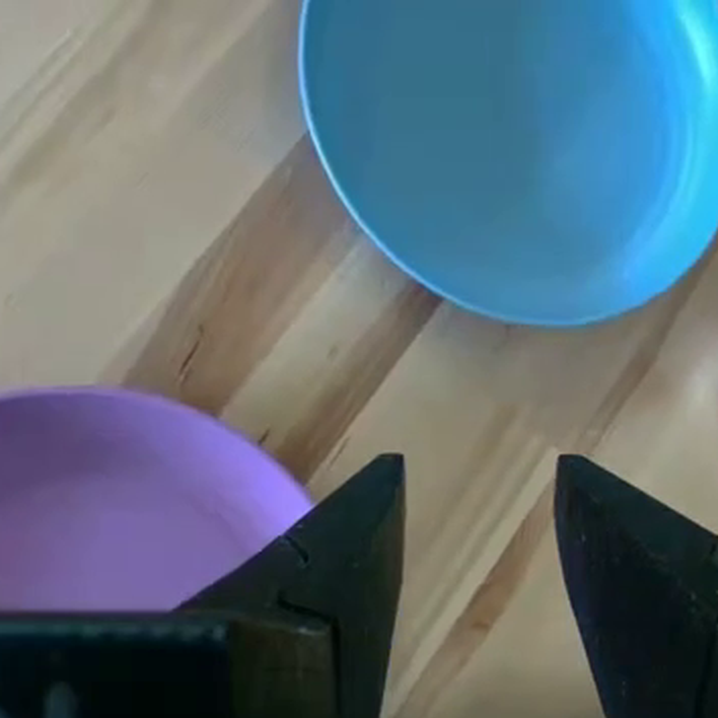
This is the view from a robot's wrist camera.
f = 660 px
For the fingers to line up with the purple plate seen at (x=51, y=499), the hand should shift 6 inches to the left.
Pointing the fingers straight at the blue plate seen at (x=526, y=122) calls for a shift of 1 inch to the right and 2 inches up.
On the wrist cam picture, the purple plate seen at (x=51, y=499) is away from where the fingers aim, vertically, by 3 inches down.
